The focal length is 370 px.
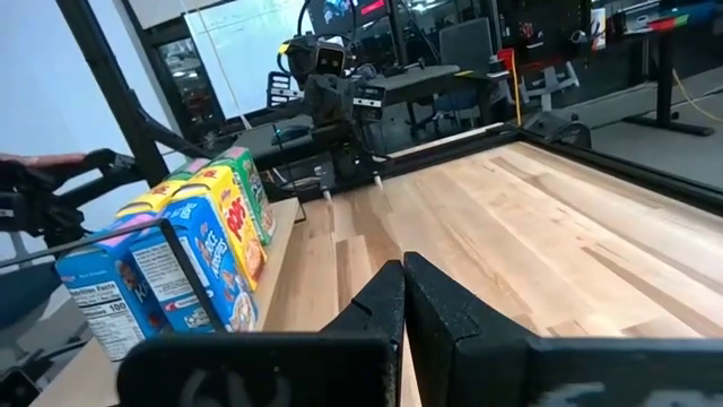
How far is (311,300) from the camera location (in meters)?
0.435

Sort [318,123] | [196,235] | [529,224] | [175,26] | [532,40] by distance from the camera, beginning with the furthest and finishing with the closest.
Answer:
[175,26] > [532,40] > [318,123] > [529,224] > [196,235]

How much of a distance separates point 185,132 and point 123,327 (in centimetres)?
354.6

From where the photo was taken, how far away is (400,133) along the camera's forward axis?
3.589m

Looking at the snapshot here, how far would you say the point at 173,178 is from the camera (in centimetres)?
41.9

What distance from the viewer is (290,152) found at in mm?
1089

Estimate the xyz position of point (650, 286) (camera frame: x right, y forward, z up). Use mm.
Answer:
(245, 317, -71)

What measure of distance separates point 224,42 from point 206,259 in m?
3.339

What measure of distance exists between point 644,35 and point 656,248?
2.892 m

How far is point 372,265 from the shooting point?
47.2 cm

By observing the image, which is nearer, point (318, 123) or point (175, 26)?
point (318, 123)

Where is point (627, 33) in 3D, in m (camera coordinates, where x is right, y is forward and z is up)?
(1.734, 2.436, 1.146)

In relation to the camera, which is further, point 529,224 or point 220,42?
point 220,42

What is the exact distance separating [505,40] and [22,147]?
350.8 centimetres

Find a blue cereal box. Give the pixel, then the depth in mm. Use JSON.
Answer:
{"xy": [170, 282], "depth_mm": 261}

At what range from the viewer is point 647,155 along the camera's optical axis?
8.484ft

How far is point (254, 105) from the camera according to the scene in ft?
10.741

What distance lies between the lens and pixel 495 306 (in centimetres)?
34.4
